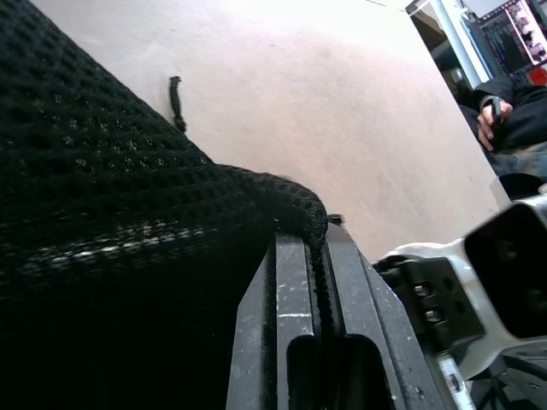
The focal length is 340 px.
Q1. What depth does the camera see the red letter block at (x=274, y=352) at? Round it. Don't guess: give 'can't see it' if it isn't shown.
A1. can't see it

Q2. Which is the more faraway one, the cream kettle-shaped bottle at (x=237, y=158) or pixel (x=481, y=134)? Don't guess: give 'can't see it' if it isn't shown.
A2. can't see it

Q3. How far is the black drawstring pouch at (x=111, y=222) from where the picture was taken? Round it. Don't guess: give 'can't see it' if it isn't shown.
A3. About 0.08 meters

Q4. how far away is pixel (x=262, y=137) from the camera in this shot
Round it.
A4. About 0.21 meters

